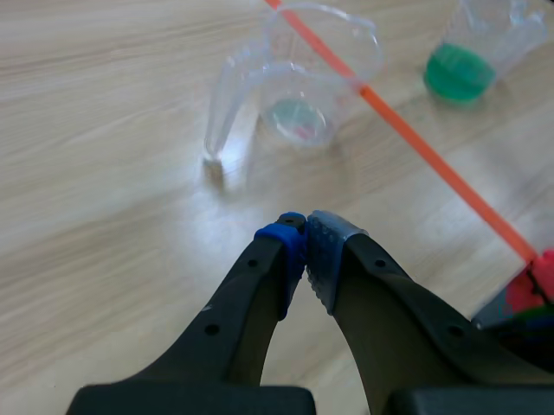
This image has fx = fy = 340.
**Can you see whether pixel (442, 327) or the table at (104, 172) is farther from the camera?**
Checking pixel (442, 327) against the table at (104, 172), the farther from the camera turns out to be the table at (104, 172).

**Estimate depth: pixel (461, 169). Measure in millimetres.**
By my estimate, pixel (461, 169) is 333 millimeters from the camera.

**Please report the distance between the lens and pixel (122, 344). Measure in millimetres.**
The estimated depth of pixel (122, 344) from the camera is 198 millimeters.

